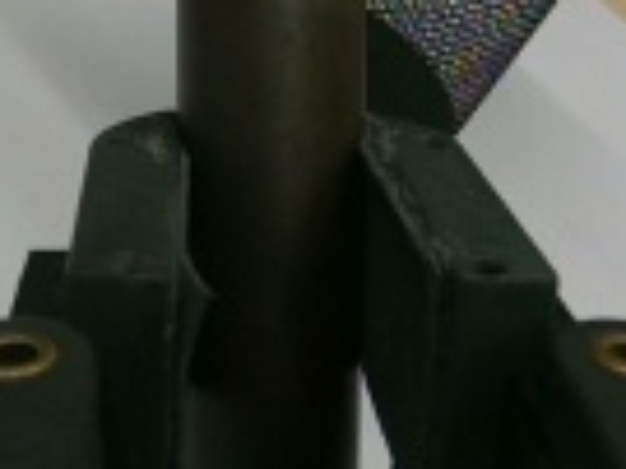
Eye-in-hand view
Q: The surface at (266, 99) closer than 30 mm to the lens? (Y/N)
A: N
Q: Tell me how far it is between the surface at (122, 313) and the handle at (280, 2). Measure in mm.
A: 31
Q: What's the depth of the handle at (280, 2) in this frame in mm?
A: 81
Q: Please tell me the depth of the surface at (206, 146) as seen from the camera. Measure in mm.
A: 83
